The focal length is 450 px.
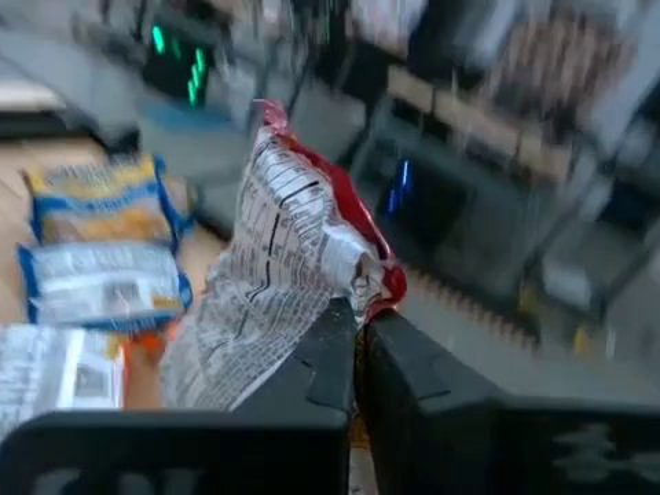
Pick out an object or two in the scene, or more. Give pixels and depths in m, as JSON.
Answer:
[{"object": "red packet", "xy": [279, 268], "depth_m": 0.123}]

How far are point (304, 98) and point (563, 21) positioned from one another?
1868 millimetres

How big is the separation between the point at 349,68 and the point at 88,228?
331.1cm

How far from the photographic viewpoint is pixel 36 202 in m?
0.434

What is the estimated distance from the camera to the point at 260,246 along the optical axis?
0.424 ft

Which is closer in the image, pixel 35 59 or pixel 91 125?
pixel 91 125

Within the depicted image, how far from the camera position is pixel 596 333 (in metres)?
2.912

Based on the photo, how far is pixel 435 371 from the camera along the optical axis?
2.68 inches

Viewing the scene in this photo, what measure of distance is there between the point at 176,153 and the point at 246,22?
141.5cm

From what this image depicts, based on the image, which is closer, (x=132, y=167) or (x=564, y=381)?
(x=132, y=167)

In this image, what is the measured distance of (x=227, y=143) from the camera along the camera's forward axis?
2.935m

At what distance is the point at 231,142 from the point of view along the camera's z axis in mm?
2991

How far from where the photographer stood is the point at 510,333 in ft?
8.241

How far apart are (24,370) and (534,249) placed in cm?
340.7

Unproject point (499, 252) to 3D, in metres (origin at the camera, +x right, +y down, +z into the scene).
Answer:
(1.231, 0.036, 3.315)

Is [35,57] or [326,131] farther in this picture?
[326,131]

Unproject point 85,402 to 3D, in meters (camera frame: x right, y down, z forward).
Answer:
(-0.160, 0.101, 0.282)

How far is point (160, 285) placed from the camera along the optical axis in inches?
16.27
